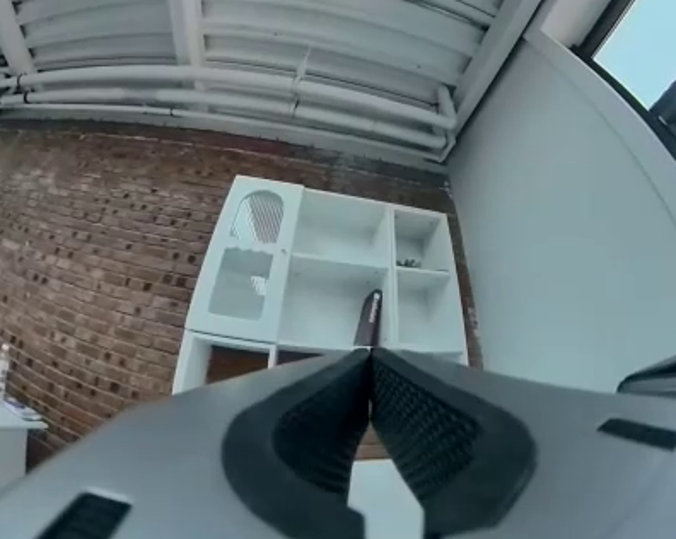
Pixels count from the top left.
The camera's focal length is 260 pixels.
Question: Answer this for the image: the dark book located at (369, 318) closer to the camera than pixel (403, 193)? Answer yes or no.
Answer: Yes

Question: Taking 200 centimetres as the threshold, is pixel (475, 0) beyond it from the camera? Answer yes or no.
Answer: No

